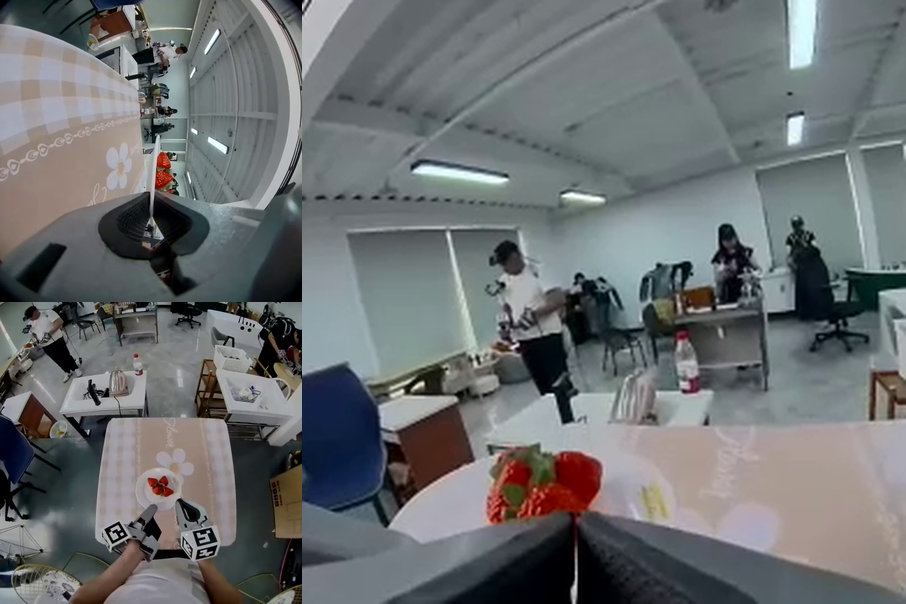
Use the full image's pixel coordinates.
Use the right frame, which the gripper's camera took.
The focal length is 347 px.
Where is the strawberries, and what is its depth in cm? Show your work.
Location: (546, 480)
Endpoints: (490, 486), (601, 486)
Span in pixels = 601 - 490 = 111 px
True span: about 5.8 cm
Depth = focal length * true span / span in pixels = 347 * 5.8 / 111 = 18.1 cm
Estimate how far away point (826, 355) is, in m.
3.18
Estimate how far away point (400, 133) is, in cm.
231.5
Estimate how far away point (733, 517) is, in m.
0.31
